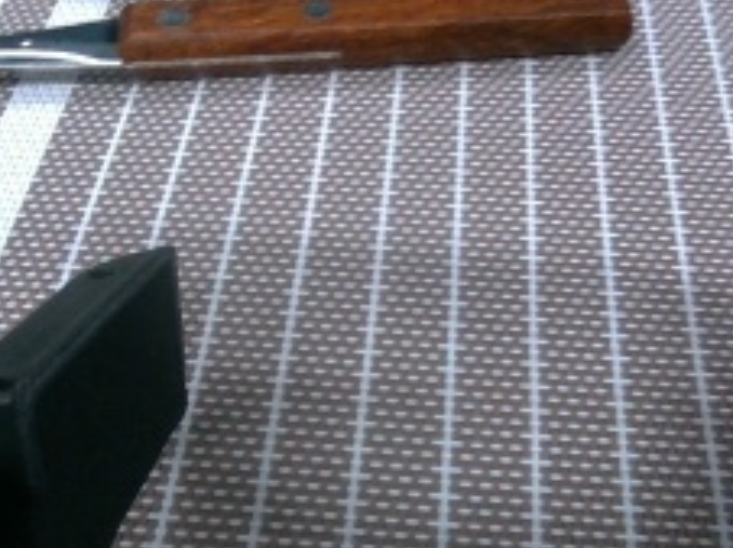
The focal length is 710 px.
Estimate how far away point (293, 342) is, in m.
0.111
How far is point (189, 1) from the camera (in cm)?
13.9
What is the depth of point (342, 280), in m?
0.117
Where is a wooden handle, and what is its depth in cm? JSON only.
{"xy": [426, 21], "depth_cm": 13.7}
